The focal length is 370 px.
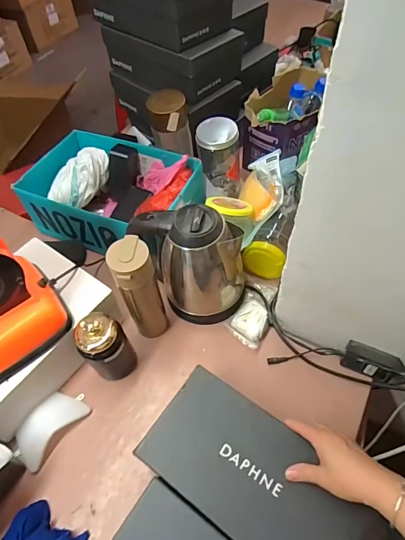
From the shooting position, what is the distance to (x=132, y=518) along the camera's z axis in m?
0.47

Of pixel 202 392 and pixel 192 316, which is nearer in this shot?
pixel 202 392

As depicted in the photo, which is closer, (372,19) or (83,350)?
(372,19)

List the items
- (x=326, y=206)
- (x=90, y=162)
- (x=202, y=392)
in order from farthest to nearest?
(x=90, y=162), (x=202, y=392), (x=326, y=206)

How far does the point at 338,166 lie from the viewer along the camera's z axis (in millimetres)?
386

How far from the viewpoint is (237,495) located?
0.49 meters

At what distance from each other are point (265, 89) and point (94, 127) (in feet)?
6.33

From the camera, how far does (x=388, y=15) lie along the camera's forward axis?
28.1 centimetres

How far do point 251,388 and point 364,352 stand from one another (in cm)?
20.5

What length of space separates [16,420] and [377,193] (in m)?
0.63

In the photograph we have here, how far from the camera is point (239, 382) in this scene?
662 millimetres

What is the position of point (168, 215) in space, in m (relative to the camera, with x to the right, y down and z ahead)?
(-0.056, -0.089, 0.603)

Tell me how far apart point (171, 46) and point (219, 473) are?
0.79 meters

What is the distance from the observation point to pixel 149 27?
763mm

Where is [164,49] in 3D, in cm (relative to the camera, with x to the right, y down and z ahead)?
(-8.0, -46.1, 76.9)

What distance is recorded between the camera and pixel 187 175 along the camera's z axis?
81.6 cm

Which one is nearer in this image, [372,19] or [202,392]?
[372,19]

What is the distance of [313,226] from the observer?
466mm

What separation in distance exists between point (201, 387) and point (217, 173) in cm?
57.3

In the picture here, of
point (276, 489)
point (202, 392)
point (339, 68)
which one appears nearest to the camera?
point (339, 68)

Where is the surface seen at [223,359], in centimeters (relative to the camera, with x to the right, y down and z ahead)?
(3.9, 16.6, 68.3)

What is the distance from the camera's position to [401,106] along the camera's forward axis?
1.036 feet

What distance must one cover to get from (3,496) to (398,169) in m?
0.71
